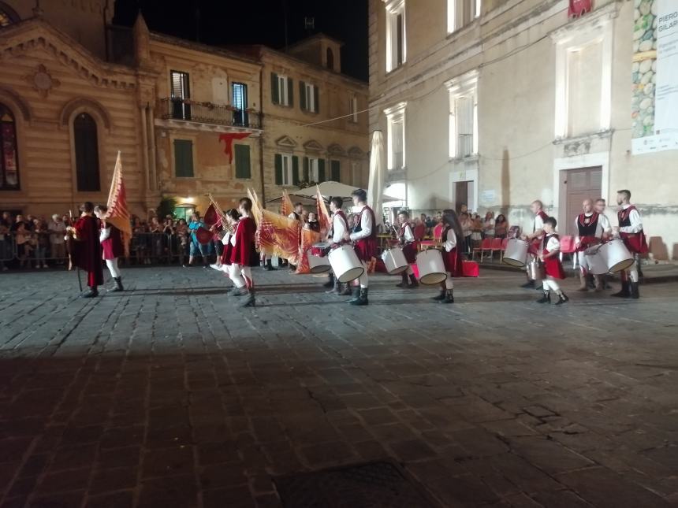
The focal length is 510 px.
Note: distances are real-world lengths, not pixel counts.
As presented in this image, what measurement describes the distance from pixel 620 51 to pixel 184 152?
2058 cm

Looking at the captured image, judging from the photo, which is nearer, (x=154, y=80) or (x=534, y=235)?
(x=534, y=235)

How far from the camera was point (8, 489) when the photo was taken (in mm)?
2908

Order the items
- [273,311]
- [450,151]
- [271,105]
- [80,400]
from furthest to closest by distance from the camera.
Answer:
[271,105] → [450,151] → [273,311] → [80,400]

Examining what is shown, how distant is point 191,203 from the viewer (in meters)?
27.0

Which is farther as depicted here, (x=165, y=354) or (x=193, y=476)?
(x=165, y=354)

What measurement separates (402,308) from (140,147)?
66.2 ft

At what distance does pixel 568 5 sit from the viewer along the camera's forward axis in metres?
14.9

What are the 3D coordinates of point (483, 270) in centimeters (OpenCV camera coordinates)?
(407, 47, 1436)

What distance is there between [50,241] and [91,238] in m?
7.94

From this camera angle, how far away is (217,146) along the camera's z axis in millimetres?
28422

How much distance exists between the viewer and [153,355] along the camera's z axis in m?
5.66

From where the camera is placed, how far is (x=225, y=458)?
10.7 ft

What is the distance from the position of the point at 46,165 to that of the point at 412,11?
56.4ft

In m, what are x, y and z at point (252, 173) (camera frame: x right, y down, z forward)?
(-5.07, -4.72, 29.95)

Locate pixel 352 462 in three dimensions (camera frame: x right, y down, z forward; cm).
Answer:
(8, 131, 319)

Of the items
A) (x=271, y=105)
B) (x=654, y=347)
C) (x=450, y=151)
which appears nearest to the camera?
(x=654, y=347)

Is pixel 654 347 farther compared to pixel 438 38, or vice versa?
pixel 438 38

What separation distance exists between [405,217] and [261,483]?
27.4ft

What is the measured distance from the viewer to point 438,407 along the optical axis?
4.05 metres

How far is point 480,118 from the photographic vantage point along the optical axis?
18.8m

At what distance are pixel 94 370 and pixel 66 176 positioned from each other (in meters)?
20.4

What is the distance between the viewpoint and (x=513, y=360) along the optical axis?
5293 mm
